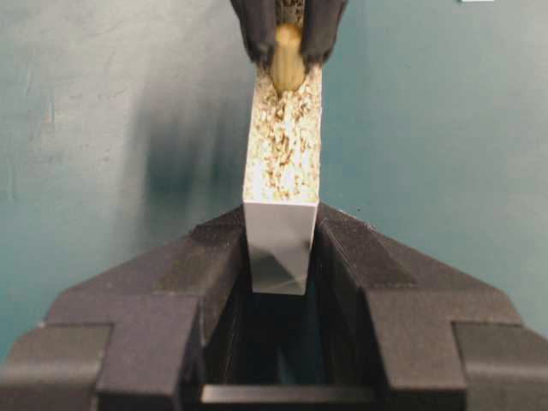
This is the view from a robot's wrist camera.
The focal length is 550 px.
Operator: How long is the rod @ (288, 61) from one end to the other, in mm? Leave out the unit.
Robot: 14
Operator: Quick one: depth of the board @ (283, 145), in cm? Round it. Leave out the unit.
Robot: 12
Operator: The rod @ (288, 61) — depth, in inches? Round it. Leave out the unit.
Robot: 5
